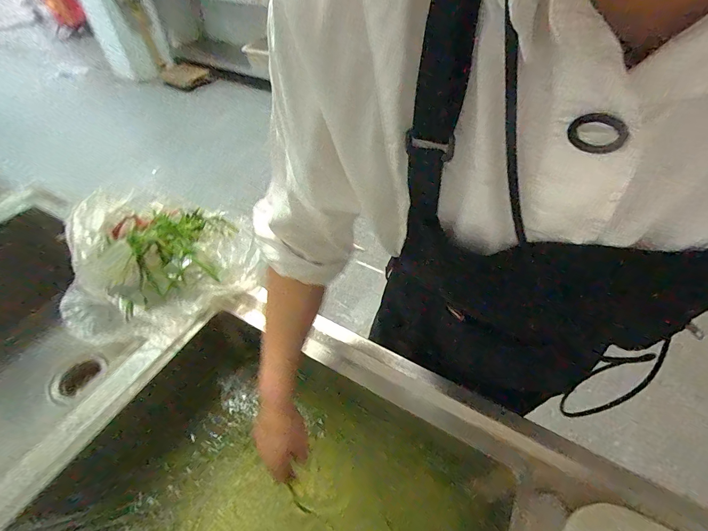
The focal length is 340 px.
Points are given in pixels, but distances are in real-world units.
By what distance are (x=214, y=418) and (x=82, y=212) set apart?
0.500m

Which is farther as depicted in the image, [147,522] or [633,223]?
[147,522]

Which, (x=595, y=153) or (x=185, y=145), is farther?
(x=185, y=145)

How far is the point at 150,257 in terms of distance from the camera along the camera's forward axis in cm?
60.1

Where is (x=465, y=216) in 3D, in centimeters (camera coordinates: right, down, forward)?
(7.6, -3.4, 23.0)

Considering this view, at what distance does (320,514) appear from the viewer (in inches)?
20.09

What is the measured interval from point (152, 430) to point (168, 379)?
7.5cm

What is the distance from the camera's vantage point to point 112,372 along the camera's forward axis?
51.3 centimetres

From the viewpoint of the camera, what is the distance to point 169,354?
0.549m

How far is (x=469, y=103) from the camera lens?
0.187 m

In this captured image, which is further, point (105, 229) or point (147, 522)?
point (105, 229)

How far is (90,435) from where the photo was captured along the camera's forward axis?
1.480 feet

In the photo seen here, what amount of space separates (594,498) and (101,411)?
0.653 meters

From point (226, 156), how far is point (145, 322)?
3.972ft

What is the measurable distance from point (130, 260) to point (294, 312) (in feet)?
1.103

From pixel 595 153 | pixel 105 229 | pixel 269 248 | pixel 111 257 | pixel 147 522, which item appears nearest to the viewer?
pixel 595 153

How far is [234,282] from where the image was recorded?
0.605m

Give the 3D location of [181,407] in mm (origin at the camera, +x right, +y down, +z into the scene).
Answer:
(-282, 233, 549)

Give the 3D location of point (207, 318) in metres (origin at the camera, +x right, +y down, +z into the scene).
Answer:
(-0.262, 0.094, 0.598)

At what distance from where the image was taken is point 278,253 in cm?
40.6

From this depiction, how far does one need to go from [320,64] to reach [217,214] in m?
0.674

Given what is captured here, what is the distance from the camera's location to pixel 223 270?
613 millimetres

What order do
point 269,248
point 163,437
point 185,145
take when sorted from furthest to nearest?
point 185,145 > point 163,437 > point 269,248
